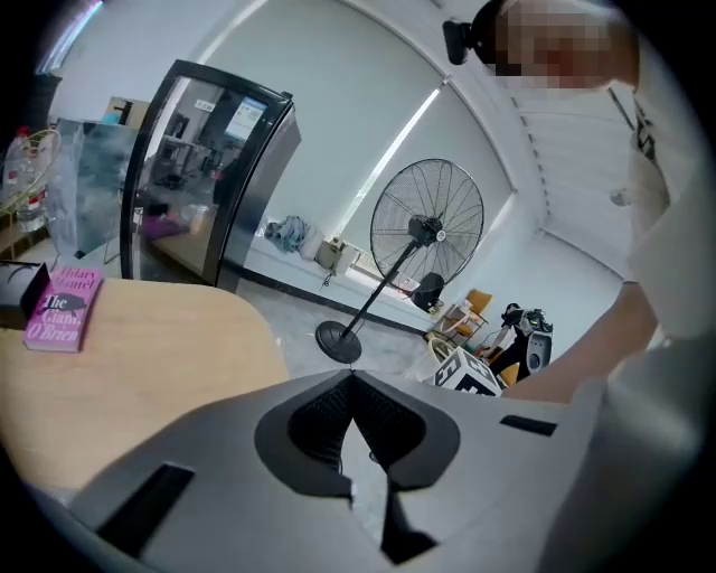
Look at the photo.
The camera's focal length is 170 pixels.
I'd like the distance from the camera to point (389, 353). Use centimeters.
165.0 cm or so.
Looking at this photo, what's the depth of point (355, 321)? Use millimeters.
Approximately 1288 mm.
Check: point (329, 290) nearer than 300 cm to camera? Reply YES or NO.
YES.
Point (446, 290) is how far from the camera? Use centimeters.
Somewhere near 223.1 cm.
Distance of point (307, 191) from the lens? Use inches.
Around 49.5 in.
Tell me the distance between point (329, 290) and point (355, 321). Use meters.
About 0.441 m apart.
